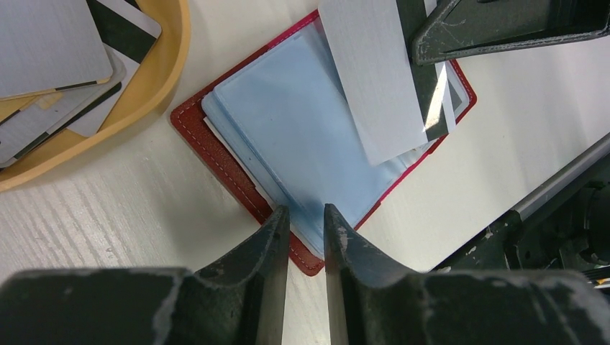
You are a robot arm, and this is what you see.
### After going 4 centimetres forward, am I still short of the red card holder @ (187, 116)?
No

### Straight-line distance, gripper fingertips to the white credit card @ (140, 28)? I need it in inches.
4.1 inches

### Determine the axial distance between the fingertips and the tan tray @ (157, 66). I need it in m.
0.032 metres

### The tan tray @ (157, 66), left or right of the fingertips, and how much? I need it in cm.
Left by 5.9 centimetres

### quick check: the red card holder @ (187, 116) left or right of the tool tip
Left

